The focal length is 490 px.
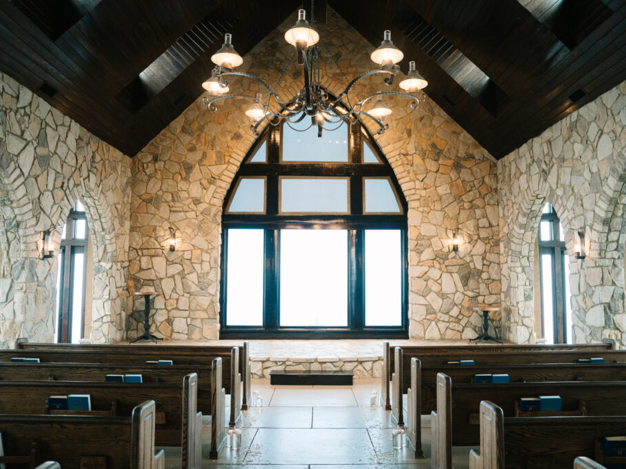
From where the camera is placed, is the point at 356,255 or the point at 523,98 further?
the point at 356,255

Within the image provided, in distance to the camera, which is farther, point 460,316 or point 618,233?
point 460,316

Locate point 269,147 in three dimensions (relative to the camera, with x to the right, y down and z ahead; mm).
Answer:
(-769, -1554, 8660)

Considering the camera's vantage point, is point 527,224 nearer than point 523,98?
No

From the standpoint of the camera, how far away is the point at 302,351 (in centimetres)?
706

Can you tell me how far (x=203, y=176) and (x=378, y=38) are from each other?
143 inches

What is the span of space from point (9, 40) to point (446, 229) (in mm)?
6397

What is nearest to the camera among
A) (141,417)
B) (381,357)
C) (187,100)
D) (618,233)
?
(141,417)

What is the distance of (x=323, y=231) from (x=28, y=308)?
4.70 m

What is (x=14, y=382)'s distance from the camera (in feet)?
9.18

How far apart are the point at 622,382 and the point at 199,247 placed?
645 centimetres

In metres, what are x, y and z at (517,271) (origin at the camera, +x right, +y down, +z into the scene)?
(3.18, 0.58, 7.52)

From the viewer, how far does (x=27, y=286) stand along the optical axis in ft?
17.7

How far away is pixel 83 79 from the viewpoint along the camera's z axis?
5697mm

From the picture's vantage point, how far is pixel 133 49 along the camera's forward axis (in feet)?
19.2

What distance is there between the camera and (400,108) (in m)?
8.23

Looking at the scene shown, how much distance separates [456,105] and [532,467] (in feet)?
21.0

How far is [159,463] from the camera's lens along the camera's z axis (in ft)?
7.83

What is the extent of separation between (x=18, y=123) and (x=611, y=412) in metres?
5.87

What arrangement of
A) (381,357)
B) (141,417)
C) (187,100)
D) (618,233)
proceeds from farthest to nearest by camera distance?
(187,100) → (381,357) → (618,233) → (141,417)

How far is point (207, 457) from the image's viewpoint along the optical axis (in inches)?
148

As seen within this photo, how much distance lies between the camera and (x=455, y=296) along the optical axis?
8000 mm

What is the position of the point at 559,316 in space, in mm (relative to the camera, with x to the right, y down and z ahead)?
(4619, 1531, 9032)
